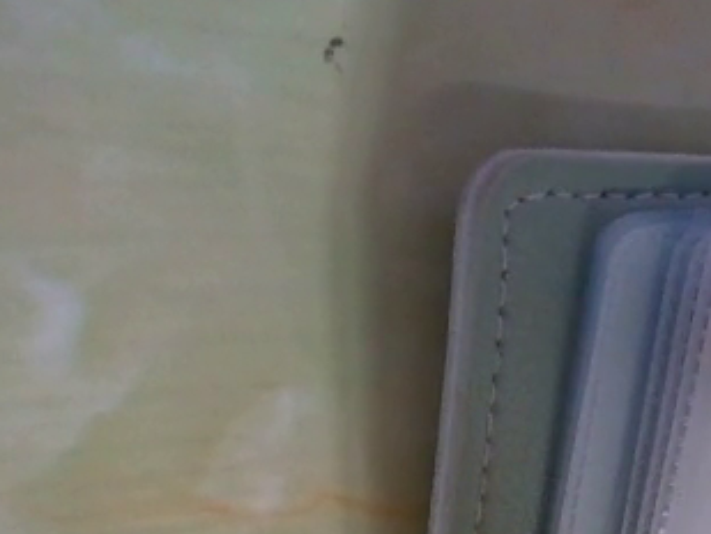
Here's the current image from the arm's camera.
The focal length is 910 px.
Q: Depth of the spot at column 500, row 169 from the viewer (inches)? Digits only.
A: 2.9
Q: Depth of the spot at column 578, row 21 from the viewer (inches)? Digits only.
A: 3.1
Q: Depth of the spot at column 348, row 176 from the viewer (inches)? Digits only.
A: 2.9
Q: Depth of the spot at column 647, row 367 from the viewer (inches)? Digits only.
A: 3.1
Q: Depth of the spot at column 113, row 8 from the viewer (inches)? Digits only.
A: 2.6
